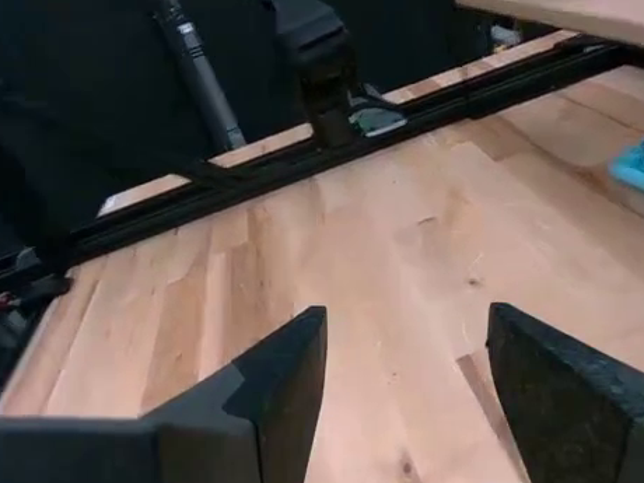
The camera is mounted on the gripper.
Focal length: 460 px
**Question:** How far away from the viewer does point (x=398, y=123) sit (millimetres)?
**Answer:** 549

**Question:** Distance from point (x=539, y=403) to point (x=392, y=405) (millimetres)?
**Answer:** 206

**Question:** Guess how far point (x=520, y=374) is from the lens. Use millimetres.
**Answer:** 84

**Question:** Tell me the distance from the viewpoint to point (x=205, y=143). Use millimetres.
**Answer:** 1406

**Question:** What depth would a depth sensor at the camera report for point (x=291, y=191) (millimetres)?
**Answer:** 544

**Question:** whats closer to the camera point (x=94, y=38) or point (x=539, y=403)
**Answer:** point (x=539, y=403)

